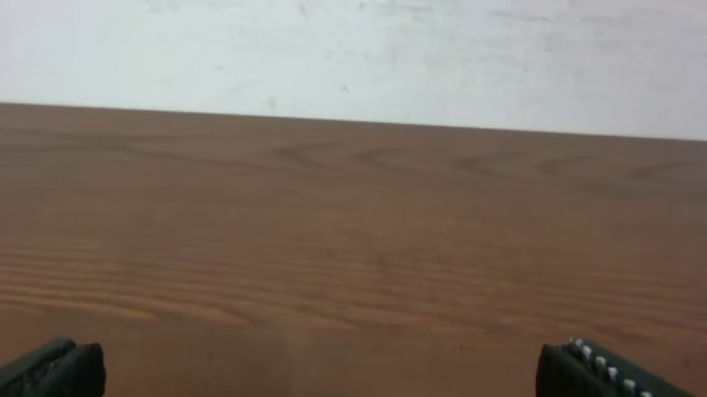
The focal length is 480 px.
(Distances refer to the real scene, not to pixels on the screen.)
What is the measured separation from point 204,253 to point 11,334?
0.452ft

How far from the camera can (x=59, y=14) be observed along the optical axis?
1.756ft

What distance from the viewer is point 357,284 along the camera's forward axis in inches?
14.22

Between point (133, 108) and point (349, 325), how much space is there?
440 millimetres

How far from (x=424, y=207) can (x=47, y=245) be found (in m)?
0.33

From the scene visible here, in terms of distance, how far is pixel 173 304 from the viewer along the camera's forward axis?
1.066ft

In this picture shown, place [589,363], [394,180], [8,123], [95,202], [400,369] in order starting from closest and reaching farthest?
[589,363] < [400,369] < [95,202] < [394,180] < [8,123]

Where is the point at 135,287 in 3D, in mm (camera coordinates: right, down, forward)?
(-158, 64, 336)

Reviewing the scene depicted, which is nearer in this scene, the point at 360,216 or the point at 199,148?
the point at 360,216

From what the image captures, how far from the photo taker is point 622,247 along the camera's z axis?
0.43 m

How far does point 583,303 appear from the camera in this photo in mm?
365

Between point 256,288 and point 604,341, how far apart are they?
0.798 ft

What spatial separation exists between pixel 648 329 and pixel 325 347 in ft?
0.75

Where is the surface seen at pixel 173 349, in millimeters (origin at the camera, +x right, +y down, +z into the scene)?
(-113, 95, 294)

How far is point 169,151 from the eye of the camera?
1.678 ft

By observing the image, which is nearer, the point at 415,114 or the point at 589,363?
the point at 589,363

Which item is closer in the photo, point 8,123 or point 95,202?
point 95,202

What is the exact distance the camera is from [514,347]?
0.32 meters

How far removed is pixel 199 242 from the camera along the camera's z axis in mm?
385

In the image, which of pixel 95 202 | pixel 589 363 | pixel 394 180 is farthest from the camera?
pixel 394 180

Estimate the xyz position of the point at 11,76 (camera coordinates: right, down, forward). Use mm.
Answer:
(-430, -154, 570)

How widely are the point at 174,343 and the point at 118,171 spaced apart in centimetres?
24.0

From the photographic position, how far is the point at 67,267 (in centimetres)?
34.6
